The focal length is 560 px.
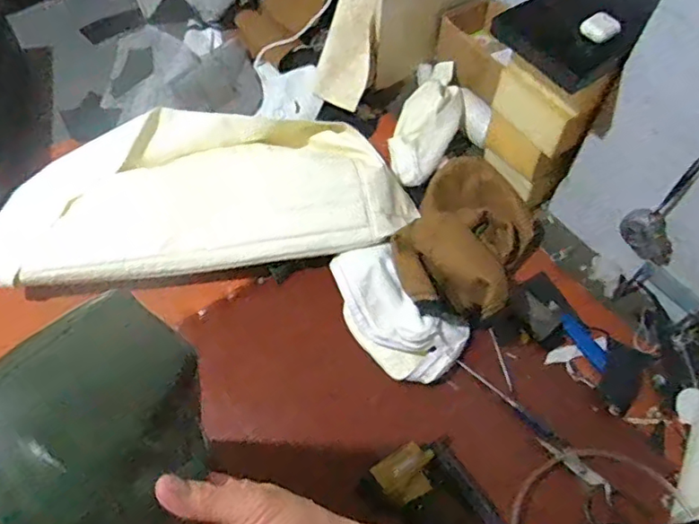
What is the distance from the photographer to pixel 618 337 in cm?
95.4

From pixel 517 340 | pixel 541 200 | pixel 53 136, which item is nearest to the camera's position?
pixel 517 340

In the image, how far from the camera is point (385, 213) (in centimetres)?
97.6

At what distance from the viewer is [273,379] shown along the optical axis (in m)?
0.88

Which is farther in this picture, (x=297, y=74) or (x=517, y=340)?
(x=297, y=74)

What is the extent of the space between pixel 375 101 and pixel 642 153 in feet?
1.68

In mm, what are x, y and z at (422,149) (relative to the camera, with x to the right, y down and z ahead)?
(140, -217, 1088)

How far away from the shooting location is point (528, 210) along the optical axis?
3.369ft

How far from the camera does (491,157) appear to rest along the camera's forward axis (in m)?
1.08

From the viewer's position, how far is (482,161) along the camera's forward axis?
1.04m

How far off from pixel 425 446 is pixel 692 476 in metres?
0.41

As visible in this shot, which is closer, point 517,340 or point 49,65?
point 517,340

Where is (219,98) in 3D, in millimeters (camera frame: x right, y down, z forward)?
(-260, -327, 1133)

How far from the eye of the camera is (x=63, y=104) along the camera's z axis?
1180 millimetres

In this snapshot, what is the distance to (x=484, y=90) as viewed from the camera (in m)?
1.14

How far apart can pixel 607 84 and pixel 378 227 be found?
1.341ft

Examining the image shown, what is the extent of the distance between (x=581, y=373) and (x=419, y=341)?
0.951 ft

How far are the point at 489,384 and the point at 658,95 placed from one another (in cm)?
49.2

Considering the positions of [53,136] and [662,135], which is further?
[53,136]

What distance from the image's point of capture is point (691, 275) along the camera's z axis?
3.080 feet

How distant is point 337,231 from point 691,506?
667mm

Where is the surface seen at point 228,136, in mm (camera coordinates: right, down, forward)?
(-224, -231, 1046)

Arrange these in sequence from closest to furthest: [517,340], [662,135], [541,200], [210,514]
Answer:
[210,514] → [662,135] → [517,340] → [541,200]
